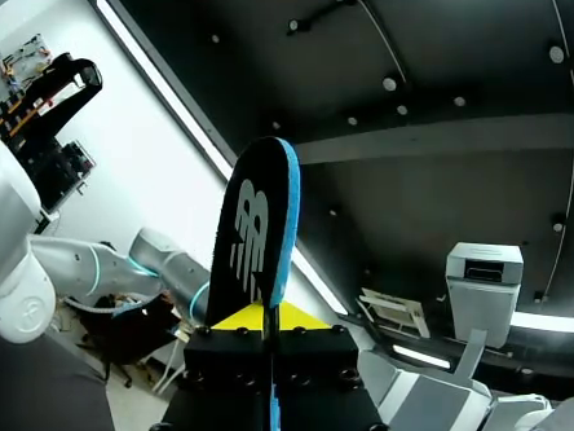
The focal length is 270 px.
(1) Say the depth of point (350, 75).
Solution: ~2.17 m
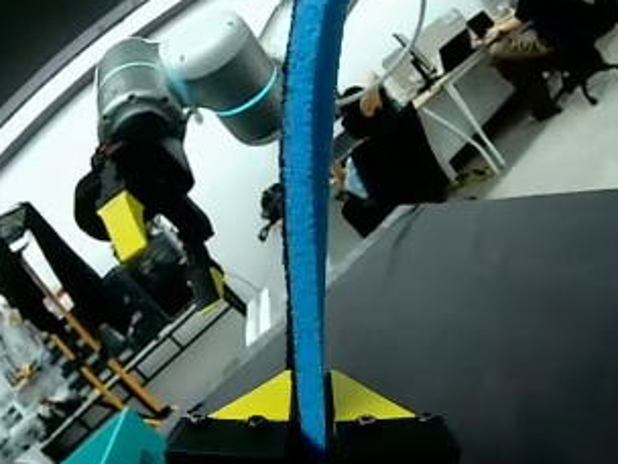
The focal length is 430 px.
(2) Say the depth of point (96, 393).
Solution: ~2.41 m
